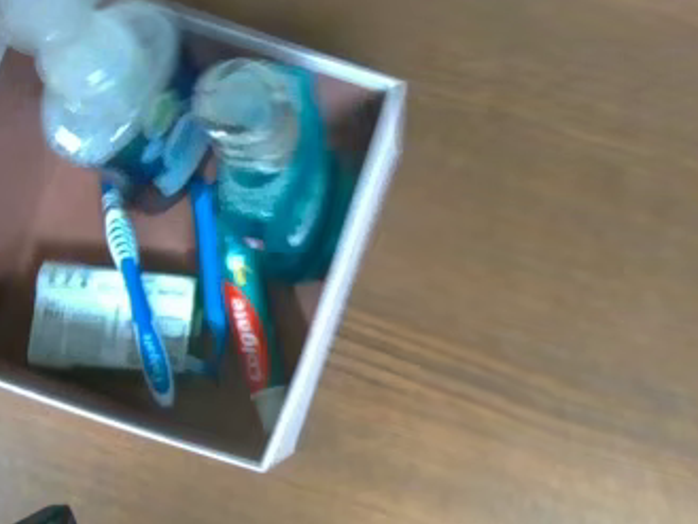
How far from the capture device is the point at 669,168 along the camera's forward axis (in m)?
0.41

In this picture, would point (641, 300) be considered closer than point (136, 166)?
No

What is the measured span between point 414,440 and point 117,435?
171mm

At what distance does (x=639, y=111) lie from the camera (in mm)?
423

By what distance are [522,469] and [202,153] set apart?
0.26 m

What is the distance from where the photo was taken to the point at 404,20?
0.44 meters

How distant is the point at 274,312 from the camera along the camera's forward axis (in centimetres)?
40.9

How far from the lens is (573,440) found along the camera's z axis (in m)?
0.39

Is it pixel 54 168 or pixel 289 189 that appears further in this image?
pixel 54 168

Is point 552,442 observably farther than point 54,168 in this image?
No

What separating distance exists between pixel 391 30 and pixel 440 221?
12.8 cm

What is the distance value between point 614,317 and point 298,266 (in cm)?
19.0

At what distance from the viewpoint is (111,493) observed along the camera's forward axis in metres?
0.40

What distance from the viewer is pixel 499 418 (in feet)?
1.29

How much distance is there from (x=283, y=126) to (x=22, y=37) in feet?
0.36

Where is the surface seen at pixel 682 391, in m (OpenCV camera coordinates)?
(0.198, 0.077, 0.389)

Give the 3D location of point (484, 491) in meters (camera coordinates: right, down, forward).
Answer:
(0.079, 0.132, 0.386)

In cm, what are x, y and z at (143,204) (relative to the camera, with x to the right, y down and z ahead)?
(-11.8, -3.3, 41.6)

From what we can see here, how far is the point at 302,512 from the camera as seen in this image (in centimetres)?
39.0

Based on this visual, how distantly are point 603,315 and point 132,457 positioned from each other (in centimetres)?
28.7

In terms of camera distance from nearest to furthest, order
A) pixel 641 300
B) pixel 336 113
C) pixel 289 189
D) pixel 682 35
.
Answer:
1. pixel 289 189
2. pixel 336 113
3. pixel 641 300
4. pixel 682 35

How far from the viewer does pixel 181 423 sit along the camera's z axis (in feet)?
1.30

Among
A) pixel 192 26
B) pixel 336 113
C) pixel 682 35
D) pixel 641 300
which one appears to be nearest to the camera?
pixel 192 26
